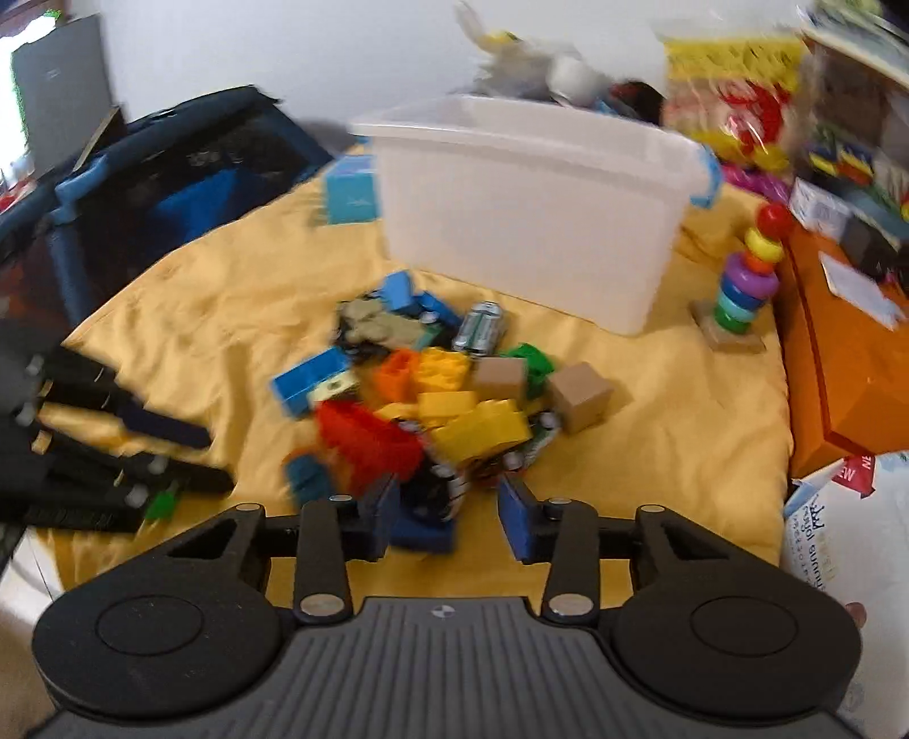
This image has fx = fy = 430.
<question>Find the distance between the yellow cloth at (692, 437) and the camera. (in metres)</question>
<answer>About 0.242 metres.</answer>
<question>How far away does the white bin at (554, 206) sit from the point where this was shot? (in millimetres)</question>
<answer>About 267 millimetres.</answer>
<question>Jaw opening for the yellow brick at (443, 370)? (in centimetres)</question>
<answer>About 3.3 centimetres.</answer>
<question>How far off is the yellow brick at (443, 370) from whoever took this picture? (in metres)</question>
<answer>About 0.268 metres.</answer>
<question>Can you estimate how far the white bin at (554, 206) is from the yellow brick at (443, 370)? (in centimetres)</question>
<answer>About 13.6 centimetres.</answer>
